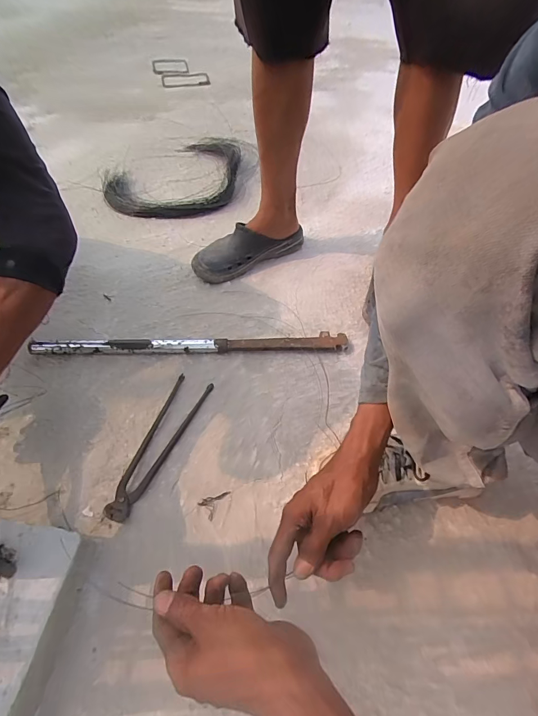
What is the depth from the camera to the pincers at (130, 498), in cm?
56.5
